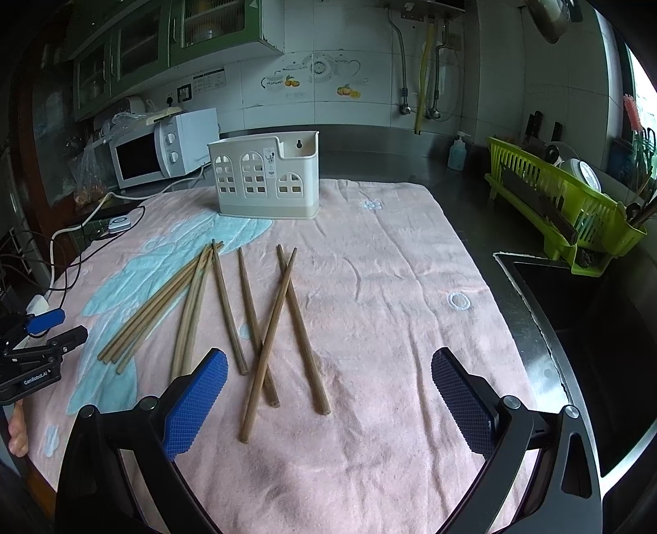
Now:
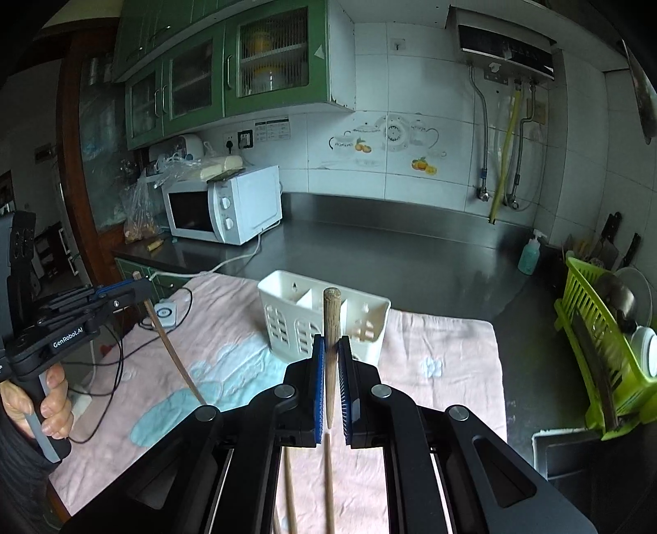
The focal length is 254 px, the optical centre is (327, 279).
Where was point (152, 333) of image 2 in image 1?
[108, 239]
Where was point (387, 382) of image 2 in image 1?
[331, 213]
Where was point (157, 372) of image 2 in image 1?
[113, 258]
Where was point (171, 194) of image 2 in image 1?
[119, 147]
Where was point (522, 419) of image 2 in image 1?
[476, 243]
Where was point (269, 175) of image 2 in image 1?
[209, 114]
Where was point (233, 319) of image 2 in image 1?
[184, 208]
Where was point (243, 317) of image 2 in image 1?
[193, 205]
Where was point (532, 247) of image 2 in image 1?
[458, 145]
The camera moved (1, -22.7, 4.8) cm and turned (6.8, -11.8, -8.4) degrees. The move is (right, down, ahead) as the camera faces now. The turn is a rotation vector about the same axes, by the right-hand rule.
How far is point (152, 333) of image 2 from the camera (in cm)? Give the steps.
Same point in image 1: (108, 239)
Lens distortion: too large to triangulate
Estimated depth ≈ 47.1 cm
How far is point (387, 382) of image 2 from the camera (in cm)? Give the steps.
Same point in image 1: (331, 213)
Lens distortion: too large to triangulate
Estimated depth ≈ 38.7 cm
